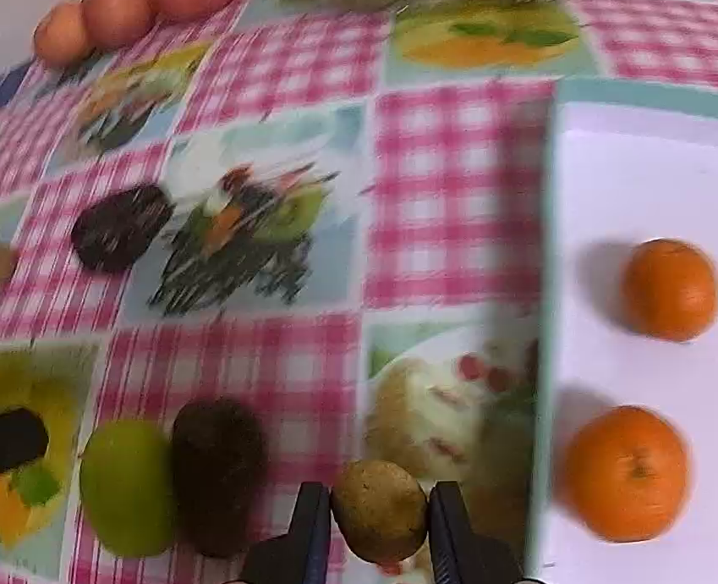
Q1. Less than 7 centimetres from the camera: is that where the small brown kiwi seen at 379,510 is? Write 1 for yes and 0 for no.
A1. 0

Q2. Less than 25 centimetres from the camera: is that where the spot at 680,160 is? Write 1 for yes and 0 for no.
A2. 1

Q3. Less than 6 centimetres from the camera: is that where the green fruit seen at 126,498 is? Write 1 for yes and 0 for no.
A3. 0

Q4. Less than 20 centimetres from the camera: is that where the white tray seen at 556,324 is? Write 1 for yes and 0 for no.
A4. 1

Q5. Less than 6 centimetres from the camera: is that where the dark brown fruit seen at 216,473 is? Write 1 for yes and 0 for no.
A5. 0

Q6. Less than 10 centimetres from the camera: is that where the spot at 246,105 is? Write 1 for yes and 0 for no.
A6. 0

